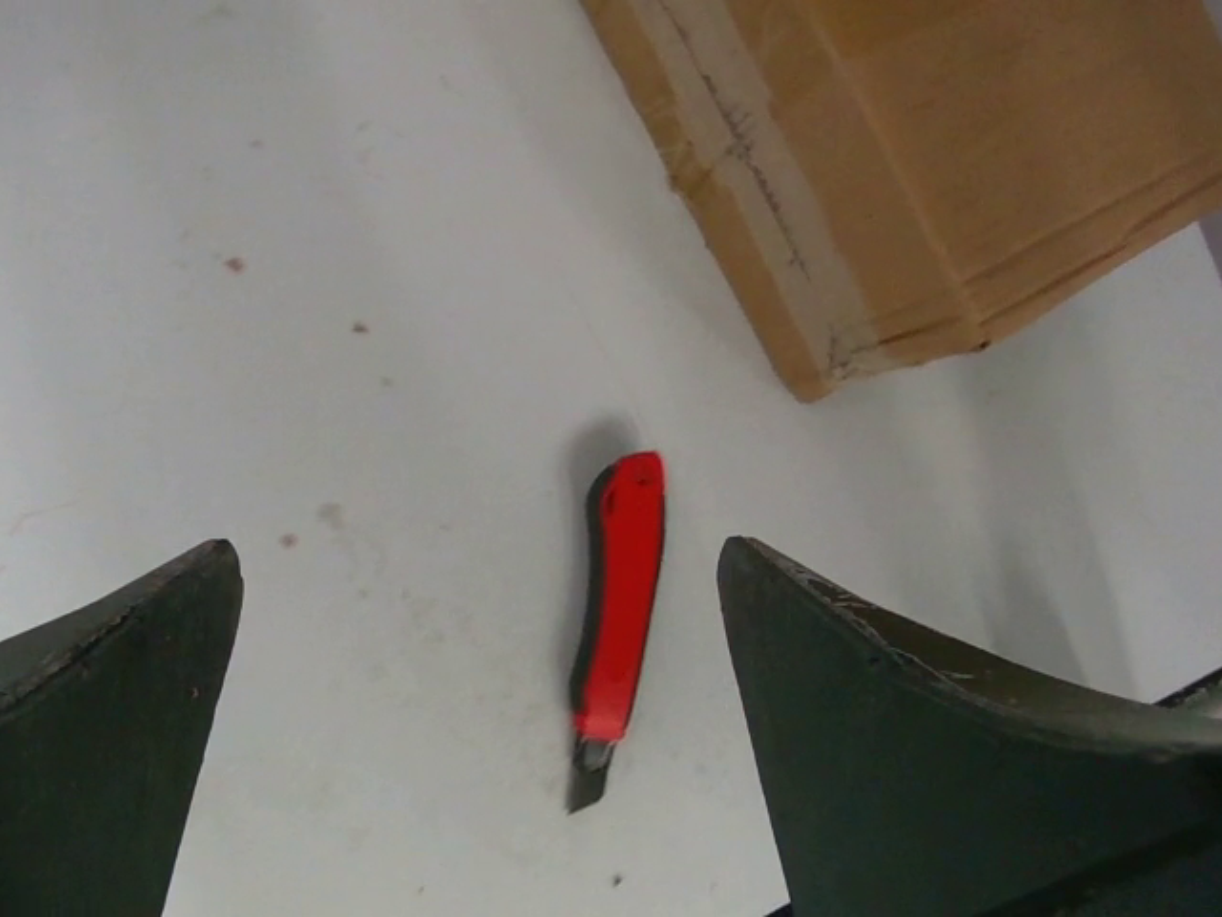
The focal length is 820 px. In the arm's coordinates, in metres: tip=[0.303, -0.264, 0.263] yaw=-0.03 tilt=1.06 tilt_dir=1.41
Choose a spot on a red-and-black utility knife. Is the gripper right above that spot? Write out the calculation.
Red-and-black utility knife: pixel (629, 488)
Where the gripper would land: (363, 581)
Gap right in the picture ~ 0.128 m
Gap up in the picture ~ 0.045 m
Picture right, in the arm's axes = (cos(yaw), sin(yaw)) = (cos(-0.03), sin(-0.03)) = (1.000, -0.030)
Picture up, in the arm's axes = (-sin(yaw), cos(yaw)) = (0.030, 1.000)
Move = gap right * picture right + gap up * picture up = 0.128 * (1.000, -0.030) + 0.045 * (0.030, 1.000) = (0.129, 0.041) m
Goal = tip + move = (0.303, -0.264) + (0.129, 0.041) = (0.432, -0.223) m
Length of the move = sqrt(0.129**2 + 0.041**2) = 0.135 m
Lined up (within 0.02 m)? 0.135 >= 0.02, so no
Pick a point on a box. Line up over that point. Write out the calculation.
Box: pixel (932, 153)
Where the gripper would land: (363, 581)
Gap right in the picture ~ 0.216 m
Gap up in the picture ~ 0.171 m
Picture right, in the arm's axes = (cos(yaw), sin(yaw)) = (cos(-0.03), sin(-0.03)) = (1.000, -0.030)
Picture up, in the arm's axes = (-sin(yaw), cos(yaw)) = (0.030, 1.000)
Move = gap right * picture right + gap up * picture up = 0.216 * (1.000, -0.030) + 0.171 * (0.030, 1.000) = (0.221, 0.165) m
Goal = tip + move = (0.303, -0.264) + (0.221, 0.165) = (0.524, -0.099) m
Length of the move = sqrt(0.221**2 + 0.165**2) = 0.276 m
Lined up already (within 0.02 m)? 0.276 >= 0.02, so no
